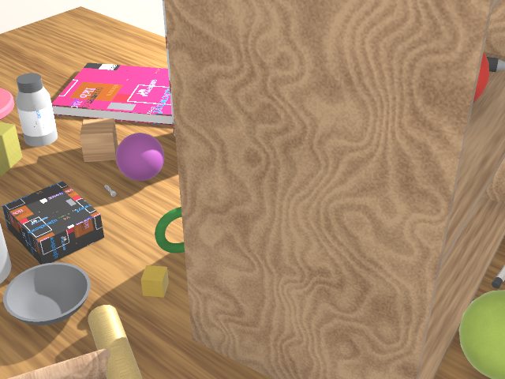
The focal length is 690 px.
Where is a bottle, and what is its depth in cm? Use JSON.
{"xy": [35, 110], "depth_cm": 86.0}
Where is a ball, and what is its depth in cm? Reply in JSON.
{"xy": [140, 156], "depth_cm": 78.6}
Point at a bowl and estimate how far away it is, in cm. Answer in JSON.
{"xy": [46, 293], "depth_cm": 66.1}
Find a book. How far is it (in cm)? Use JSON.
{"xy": [117, 94], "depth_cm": 97.4}
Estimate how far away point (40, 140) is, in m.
0.884
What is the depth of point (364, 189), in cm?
42.8
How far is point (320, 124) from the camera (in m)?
0.421
